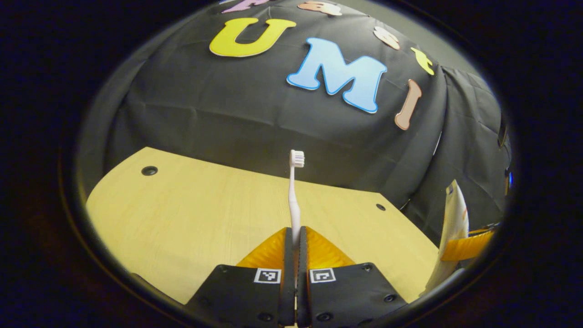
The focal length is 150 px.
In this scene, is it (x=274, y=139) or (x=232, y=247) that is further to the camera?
(x=274, y=139)

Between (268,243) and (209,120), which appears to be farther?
(209,120)

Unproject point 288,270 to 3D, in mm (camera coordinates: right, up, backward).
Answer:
(-3, -76, -73)

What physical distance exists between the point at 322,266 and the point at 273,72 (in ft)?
1.947

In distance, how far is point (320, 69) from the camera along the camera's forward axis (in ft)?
1.479

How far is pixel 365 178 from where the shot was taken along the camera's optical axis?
64.9cm

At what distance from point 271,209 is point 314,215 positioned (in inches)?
5.02

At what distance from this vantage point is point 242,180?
457 millimetres

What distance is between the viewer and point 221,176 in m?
0.435

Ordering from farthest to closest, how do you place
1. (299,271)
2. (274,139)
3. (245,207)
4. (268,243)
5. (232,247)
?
(274,139) > (245,207) > (232,247) > (268,243) > (299,271)

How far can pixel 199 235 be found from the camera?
209 mm

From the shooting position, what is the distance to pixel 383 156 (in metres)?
0.600

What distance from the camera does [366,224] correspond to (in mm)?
418

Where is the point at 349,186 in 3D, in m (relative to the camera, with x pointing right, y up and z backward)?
(0.278, -0.102, -0.669)

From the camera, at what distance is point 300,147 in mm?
556

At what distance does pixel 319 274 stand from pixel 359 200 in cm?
60.0

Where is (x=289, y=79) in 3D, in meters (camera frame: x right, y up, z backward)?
(-0.010, 0.373, -0.449)

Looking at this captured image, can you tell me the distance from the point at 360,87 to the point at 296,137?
383mm

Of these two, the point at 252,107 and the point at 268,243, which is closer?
the point at 268,243

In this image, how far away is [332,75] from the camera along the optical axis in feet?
1.521

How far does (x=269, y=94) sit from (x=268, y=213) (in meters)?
0.446

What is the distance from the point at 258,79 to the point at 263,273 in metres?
0.575

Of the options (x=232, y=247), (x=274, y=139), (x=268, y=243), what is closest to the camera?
(x=268, y=243)
